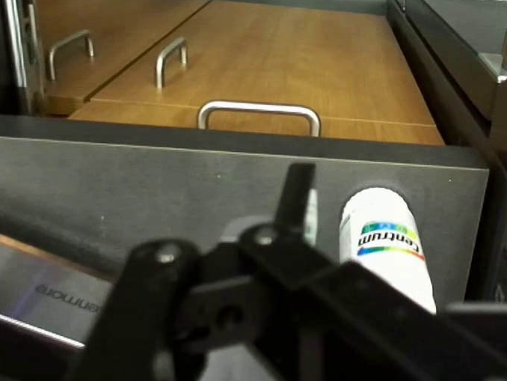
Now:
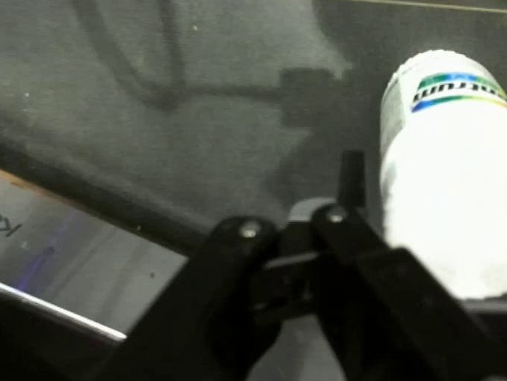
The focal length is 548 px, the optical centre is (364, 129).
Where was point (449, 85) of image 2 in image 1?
[378, 235]
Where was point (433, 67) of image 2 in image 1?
[370, 213]
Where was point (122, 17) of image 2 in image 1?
[170, 170]
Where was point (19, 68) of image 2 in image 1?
[98, 201]
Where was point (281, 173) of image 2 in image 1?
hidden
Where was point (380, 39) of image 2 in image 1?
[339, 181]
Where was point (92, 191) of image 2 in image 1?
hidden
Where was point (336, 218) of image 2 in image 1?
on the gripper
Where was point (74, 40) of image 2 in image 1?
[137, 184]
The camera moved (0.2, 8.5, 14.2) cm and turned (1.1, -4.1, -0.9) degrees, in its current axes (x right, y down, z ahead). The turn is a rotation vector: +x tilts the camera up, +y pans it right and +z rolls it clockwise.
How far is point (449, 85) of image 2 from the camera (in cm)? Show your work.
Match in image 1: (378, 235)
Lens distortion: small
With the camera's turn undone = (378, 235) rotated by (-1.1, 4.1, 0.9) degrees = (416, 247)
Parallax in y = 247 - 85 = 162 px
Pixels from centre = 247 - 129 = 118 px
Depth = (focal length * move down - pixels from centre * move ahead) / parallax = (548 * 8.5 - 118 * 14.2) / 162 = (4658 - 1675.6) / 162 = 2982.4 / 162 = 18.4 cm
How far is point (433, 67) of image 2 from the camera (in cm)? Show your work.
Match in image 1: (370, 213)
Lens distortion: small
With the camera's turn undone = (370, 213) rotated by (-1.1, 4.1, 0.9) degrees = (408, 224)
Parallax in y = 224 - 67 = 157 px
Pixels from centre = 224 - 129 = 95 px
Depth = (focal length * move down - pixels from centre * move ahead) / parallax = (548 * 8.5 - 95 * 14.2) / 157 = (4658 - 1349) / 157 = 3309 / 157 = 21.1 cm
